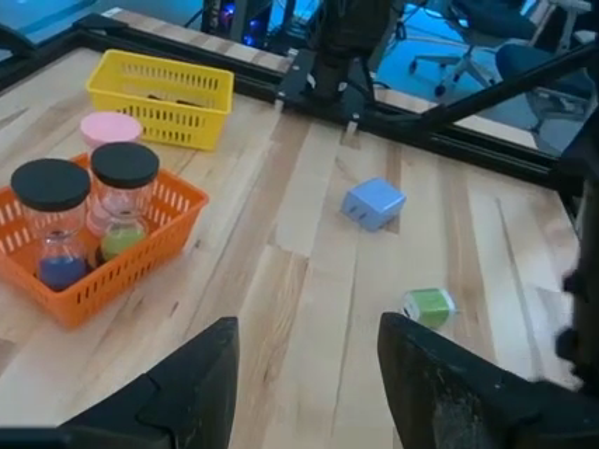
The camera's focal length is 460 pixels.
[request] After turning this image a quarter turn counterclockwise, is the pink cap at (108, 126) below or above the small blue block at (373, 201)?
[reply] below
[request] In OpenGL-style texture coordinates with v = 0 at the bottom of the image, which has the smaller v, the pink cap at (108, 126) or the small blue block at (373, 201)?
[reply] the small blue block
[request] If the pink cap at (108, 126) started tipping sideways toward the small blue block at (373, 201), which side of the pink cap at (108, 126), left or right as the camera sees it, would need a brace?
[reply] right
